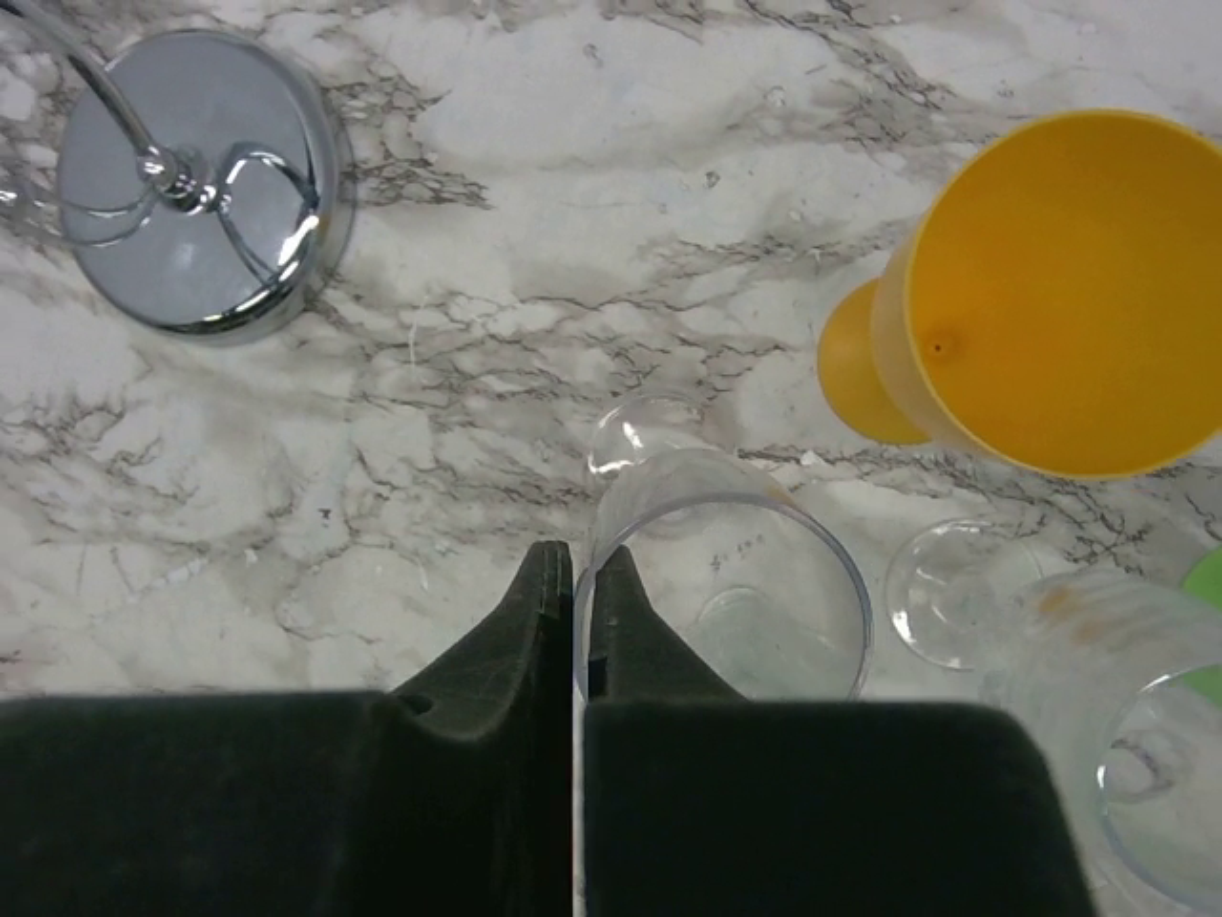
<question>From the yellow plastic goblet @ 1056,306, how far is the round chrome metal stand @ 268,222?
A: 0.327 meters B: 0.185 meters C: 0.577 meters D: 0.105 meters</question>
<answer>A</answer>
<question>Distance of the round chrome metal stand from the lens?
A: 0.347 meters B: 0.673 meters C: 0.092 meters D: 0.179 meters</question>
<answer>A</answer>
